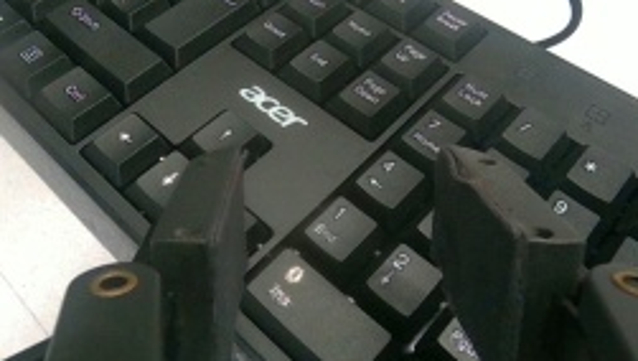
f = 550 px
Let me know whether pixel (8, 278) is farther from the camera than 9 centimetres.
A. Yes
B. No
A
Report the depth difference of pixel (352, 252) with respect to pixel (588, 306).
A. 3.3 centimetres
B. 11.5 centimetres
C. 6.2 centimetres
C
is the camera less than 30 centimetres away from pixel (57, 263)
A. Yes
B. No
A
